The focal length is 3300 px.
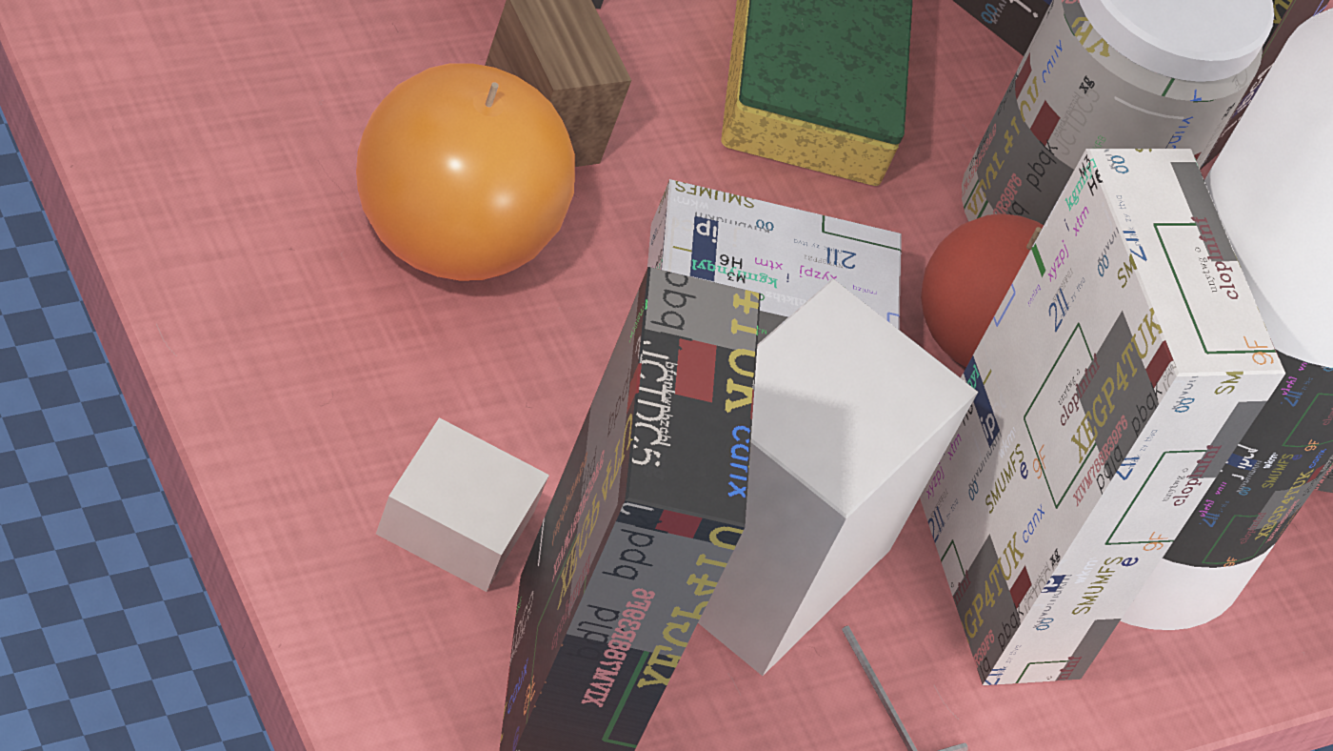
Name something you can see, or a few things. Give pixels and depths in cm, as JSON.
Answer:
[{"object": "block", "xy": [566, 67], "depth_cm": 121.5}]

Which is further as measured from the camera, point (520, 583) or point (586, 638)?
point (520, 583)

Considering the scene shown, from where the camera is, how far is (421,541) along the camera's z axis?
3.656 ft

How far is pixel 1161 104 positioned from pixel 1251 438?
15.0 cm

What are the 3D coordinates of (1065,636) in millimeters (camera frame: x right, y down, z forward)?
(137, 90, 1135)

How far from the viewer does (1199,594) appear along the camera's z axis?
1173 millimetres

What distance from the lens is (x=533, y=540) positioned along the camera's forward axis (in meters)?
1.138

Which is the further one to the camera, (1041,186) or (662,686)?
(1041,186)

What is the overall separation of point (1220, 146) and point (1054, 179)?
13.6cm

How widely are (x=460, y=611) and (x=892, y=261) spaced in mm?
227

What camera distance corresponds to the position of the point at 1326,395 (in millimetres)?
1083

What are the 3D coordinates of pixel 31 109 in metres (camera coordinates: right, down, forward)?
(-0.230, -0.097, 1.198)

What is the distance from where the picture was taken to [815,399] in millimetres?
1083

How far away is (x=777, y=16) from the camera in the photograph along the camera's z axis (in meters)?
1.285

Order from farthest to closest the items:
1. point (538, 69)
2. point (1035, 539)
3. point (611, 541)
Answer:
point (538, 69) > point (1035, 539) > point (611, 541)

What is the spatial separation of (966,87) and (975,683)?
29.1 centimetres

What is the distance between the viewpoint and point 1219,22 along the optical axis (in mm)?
1190

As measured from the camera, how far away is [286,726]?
3.534 feet
